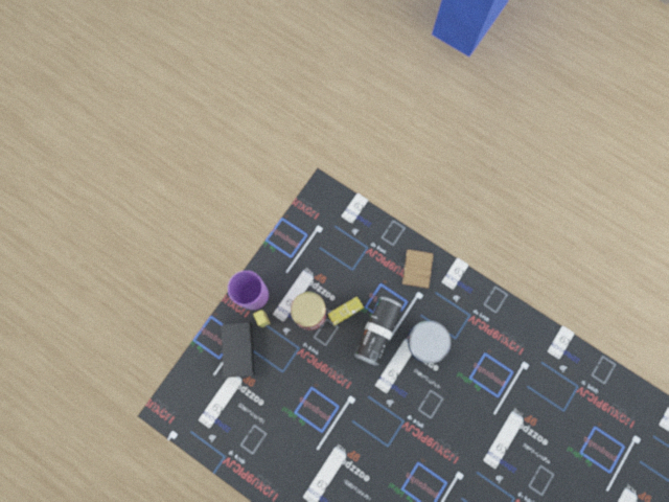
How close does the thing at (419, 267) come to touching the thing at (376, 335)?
48 millimetres.
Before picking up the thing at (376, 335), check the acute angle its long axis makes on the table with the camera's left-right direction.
66 deg.
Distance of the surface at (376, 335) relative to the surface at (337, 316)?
93 millimetres.
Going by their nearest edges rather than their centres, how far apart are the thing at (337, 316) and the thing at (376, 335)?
22 millimetres.
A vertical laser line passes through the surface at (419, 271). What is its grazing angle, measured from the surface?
90 deg.
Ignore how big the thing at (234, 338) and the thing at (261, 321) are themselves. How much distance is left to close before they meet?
17 millimetres.
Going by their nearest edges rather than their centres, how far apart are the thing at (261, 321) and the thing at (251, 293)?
12 millimetres.
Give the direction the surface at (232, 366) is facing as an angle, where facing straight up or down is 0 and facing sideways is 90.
0 deg.
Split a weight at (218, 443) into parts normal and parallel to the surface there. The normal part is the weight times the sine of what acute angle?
90 deg.
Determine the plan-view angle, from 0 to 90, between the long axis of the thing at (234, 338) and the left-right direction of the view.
85 deg.
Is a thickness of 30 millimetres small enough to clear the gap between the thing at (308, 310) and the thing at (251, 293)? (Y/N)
Y.
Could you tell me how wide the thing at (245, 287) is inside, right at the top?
65 millimetres.
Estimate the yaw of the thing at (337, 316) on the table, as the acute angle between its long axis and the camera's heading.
60 deg.
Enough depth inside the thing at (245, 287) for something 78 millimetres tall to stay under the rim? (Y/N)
Y.
